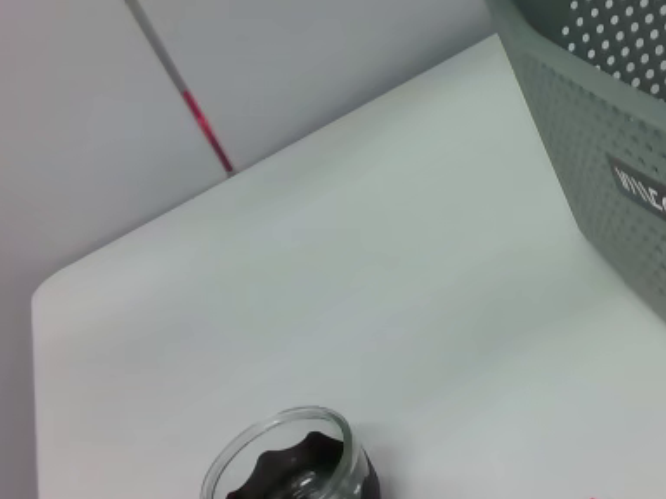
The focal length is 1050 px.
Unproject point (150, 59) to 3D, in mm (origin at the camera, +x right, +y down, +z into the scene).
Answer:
(-141, -147, 825)

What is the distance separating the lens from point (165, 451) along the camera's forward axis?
24.48 inches

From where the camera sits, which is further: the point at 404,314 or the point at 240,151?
the point at 240,151

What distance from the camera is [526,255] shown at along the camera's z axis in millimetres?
614

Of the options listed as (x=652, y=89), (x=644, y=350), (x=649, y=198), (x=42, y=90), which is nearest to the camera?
(x=649, y=198)

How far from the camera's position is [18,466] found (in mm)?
971

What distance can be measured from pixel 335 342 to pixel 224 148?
0.301 metres

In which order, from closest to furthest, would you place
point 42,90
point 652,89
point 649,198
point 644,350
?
point 649,198
point 644,350
point 652,89
point 42,90

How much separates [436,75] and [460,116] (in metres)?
0.091

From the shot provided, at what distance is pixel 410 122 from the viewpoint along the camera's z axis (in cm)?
82.3

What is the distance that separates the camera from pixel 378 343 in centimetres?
61.0

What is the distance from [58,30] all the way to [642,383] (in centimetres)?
51.4

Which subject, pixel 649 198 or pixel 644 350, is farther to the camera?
pixel 644 350

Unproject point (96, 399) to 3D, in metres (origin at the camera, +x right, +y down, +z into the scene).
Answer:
(-0.152, 0.097, 0.701)

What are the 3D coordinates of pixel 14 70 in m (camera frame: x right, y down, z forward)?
(-0.235, -0.134, 0.801)

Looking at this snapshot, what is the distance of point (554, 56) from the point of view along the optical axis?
1.454 ft

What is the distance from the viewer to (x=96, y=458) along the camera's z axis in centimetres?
64.8

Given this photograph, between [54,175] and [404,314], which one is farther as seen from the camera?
[54,175]

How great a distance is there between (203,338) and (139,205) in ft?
0.715

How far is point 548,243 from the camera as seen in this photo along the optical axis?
61.3 cm

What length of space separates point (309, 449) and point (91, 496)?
0.168 m

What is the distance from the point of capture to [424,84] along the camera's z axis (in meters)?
0.868

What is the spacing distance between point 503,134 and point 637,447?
326mm
